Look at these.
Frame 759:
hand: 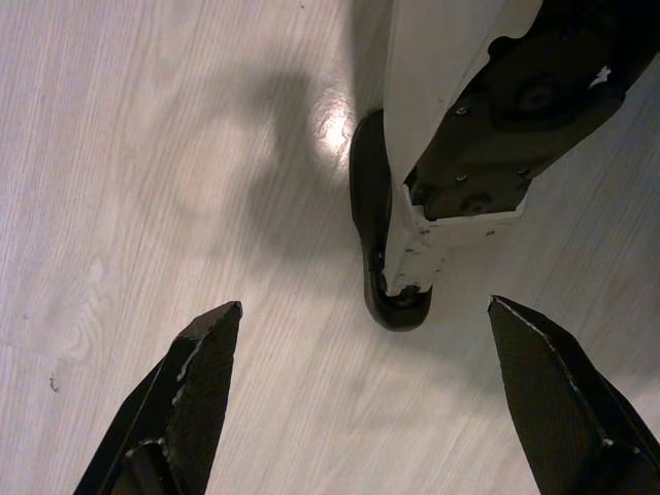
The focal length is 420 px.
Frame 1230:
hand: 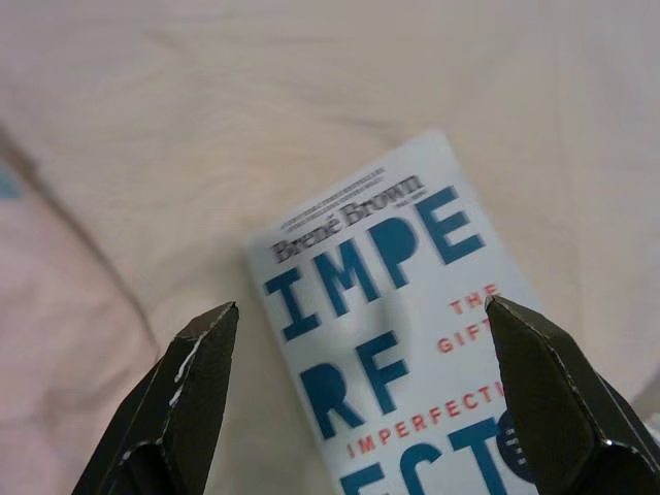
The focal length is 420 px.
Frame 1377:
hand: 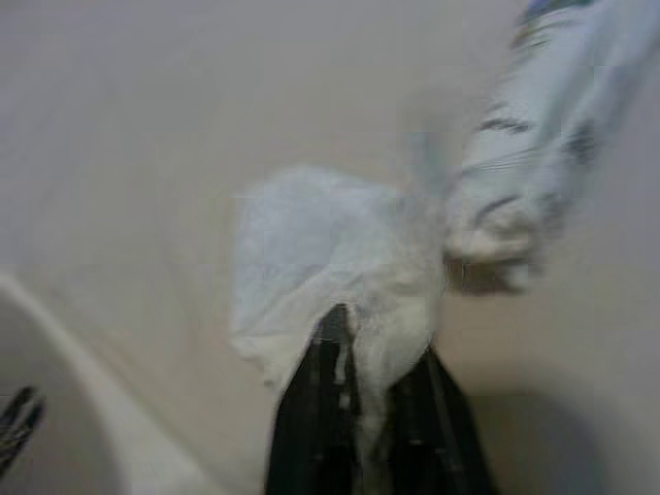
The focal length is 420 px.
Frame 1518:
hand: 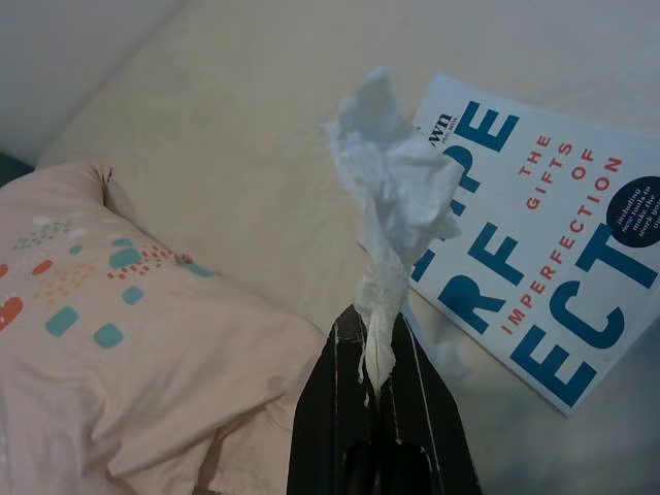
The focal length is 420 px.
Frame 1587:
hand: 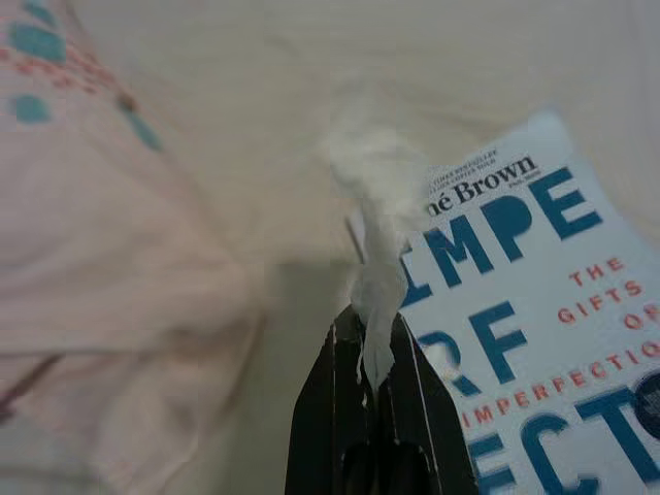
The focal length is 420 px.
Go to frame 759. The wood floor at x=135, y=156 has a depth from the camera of 15.8 in.
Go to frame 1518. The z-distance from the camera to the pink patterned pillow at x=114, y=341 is 12.2 in.
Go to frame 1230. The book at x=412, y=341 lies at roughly 9.0 in from the camera.
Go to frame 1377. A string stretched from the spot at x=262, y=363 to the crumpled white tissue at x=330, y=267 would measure 1.5 in.
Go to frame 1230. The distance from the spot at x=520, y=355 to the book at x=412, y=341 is 5.5 in.
